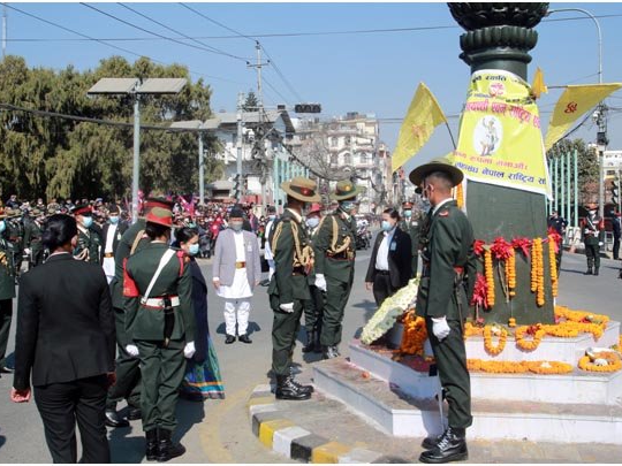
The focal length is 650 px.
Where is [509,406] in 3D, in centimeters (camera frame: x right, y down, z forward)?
(162, 142, 531)

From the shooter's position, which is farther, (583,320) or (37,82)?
(37,82)

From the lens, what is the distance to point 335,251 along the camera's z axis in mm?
8825

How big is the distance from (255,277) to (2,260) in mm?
3711

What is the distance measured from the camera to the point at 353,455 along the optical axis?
489cm

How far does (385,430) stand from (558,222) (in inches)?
512

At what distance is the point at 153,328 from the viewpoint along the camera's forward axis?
523 cm

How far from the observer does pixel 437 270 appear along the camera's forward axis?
15.7 ft

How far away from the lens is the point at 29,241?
56.5 feet

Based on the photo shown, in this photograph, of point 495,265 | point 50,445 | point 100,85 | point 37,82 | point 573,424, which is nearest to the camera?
point 50,445

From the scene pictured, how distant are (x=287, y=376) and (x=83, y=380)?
2.61 meters

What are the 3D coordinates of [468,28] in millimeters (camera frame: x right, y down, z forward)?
(1671, -2178, 6920)

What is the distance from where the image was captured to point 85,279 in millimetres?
4305

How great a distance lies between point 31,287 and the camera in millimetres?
4175

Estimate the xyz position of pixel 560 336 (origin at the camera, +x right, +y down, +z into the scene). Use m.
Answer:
(2.33, 0.97, 6.08)

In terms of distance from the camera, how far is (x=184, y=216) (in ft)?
70.0

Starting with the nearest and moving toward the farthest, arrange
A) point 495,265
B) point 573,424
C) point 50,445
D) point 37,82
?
point 50,445 < point 573,424 < point 495,265 < point 37,82

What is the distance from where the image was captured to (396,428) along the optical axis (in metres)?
5.30

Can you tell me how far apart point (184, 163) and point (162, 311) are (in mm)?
39379

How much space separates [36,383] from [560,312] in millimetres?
5652

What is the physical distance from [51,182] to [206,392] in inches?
1196

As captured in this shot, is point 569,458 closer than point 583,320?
Yes
